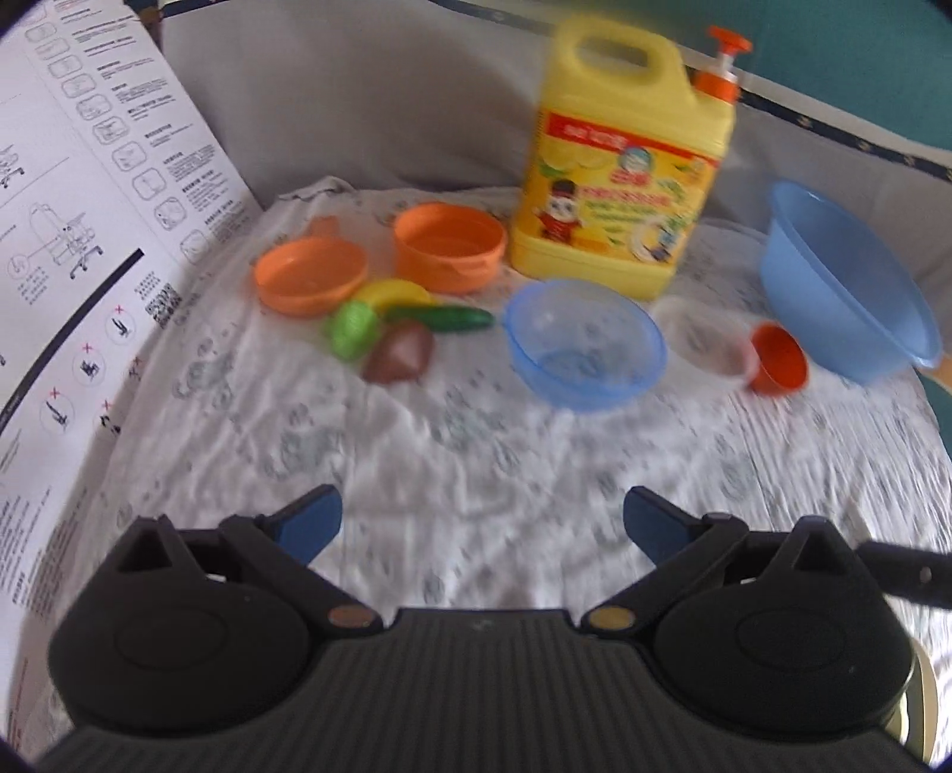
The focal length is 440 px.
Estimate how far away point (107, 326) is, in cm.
26.5
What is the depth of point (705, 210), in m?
0.444
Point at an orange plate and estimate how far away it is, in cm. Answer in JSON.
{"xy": [310, 277], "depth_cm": 33.4}
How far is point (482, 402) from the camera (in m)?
0.280
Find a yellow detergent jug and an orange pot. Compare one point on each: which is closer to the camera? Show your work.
Yellow detergent jug: at (625, 161), depth: about 28.5 cm
Orange pot: at (450, 245), depth: about 38.0 cm
Compare the depths: 28.5 < 38.0
Answer: yellow detergent jug
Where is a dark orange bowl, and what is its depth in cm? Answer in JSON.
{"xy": [778, 360], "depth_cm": 32.2}
